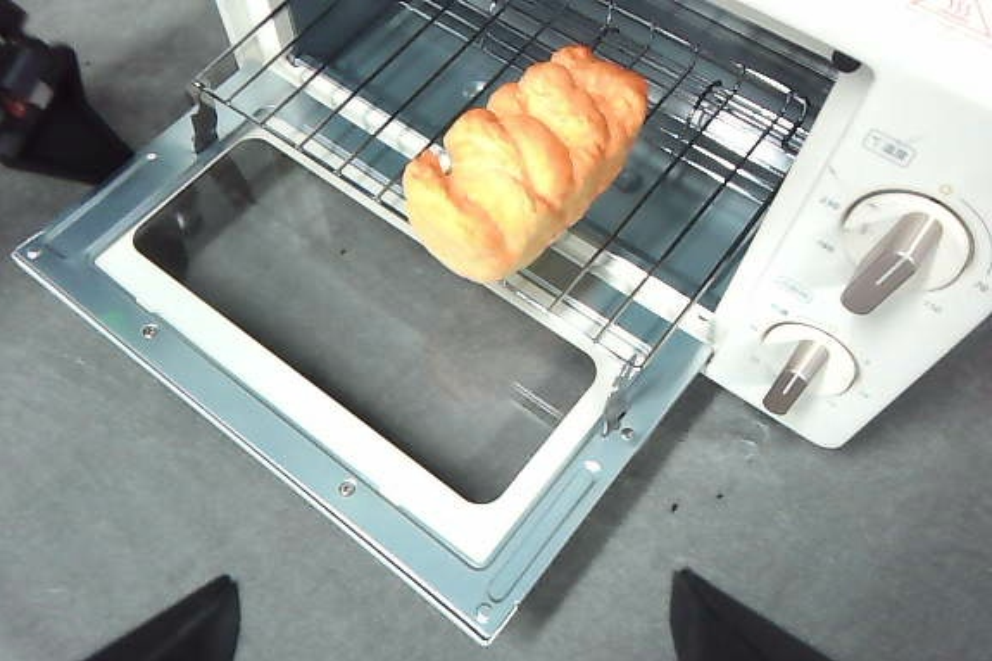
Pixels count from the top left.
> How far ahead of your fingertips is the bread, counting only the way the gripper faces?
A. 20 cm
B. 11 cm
A.
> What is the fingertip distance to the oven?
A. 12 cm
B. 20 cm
B.
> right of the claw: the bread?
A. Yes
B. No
A.
